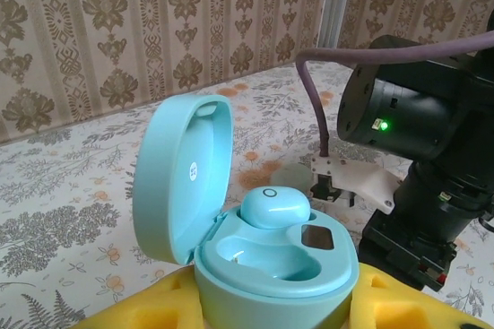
Looking at the image, the seated earbud is positioned relative to the open charging case seen at (274, 290) in this vertical direction: up.
the depth move for the seated earbud to reach the open charging case seen at (274, 290), relative to the camera, is closer
